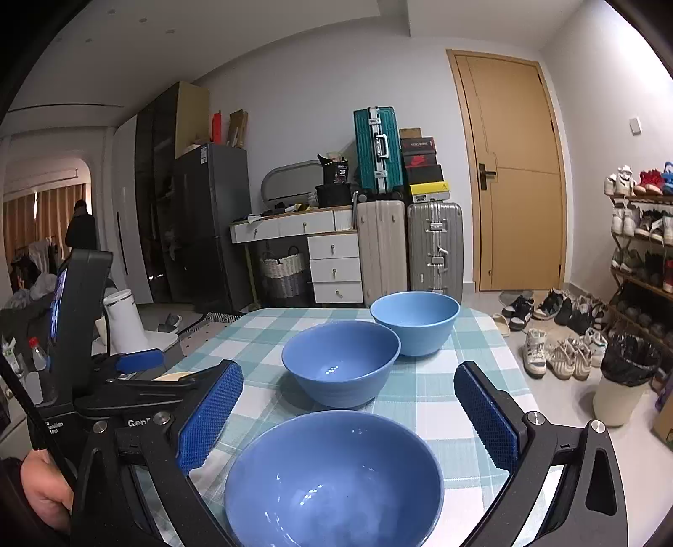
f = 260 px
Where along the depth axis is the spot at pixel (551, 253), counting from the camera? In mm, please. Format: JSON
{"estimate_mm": 1738}
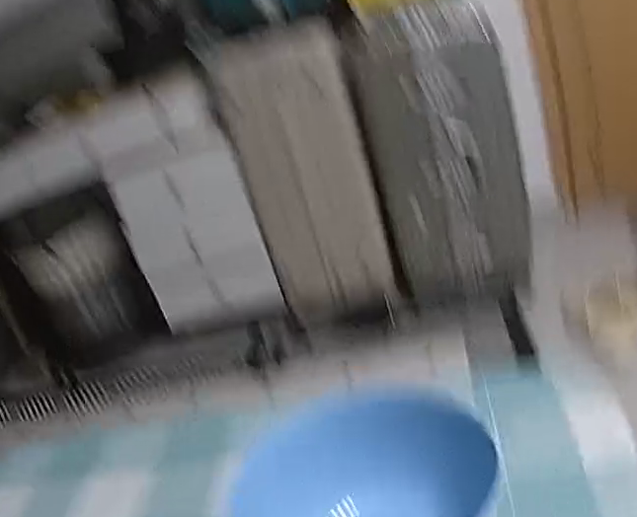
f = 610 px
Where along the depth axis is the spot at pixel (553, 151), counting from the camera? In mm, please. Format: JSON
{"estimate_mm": 1865}
